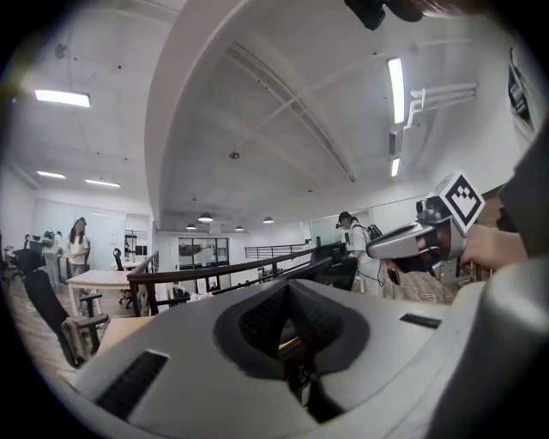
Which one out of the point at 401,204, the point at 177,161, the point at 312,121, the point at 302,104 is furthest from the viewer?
the point at 401,204

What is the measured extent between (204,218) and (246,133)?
2721 millimetres

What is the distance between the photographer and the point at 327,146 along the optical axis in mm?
2742

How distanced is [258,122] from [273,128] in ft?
1.046

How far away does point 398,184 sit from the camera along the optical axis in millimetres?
3680

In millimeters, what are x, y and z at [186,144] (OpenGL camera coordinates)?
(-2028, 1568, -2213)

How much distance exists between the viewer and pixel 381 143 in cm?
255.5

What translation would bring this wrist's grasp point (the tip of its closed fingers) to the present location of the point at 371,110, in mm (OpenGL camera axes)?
(1666, 2039, -1575)

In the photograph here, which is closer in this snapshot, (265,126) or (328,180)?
(265,126)

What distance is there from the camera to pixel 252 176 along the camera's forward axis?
3924 mm

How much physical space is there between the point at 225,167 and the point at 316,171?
9.268ft

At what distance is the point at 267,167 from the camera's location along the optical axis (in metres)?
3.583

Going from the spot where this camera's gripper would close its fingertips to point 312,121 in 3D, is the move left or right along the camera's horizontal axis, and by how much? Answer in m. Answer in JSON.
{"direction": "right", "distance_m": 0.580}

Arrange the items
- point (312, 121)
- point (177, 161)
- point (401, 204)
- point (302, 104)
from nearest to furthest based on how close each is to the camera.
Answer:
1. point (302, 104)
2. point (312, 121)
3. point (177, 161)
4. point (401, 204)

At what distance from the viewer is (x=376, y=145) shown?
8.673 feet

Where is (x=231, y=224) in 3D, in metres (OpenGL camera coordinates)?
(-2.327, -0.342, -5.857)

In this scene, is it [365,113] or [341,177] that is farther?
[341,177]

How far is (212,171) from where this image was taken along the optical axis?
336.9cm

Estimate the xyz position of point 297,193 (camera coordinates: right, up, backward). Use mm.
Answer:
(703, 1002, -5386)

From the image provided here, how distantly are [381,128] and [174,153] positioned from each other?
15.473 feet

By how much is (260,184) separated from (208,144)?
232.0 centimetres

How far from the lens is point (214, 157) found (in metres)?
2.823

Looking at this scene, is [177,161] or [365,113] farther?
[177,161]

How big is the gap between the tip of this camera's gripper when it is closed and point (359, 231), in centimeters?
165.7

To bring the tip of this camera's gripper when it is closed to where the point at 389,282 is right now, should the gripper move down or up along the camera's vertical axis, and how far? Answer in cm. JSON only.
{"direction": "down", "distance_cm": 138.2}

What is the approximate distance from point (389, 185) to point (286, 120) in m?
4.331

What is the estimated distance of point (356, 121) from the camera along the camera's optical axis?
79.14 inches
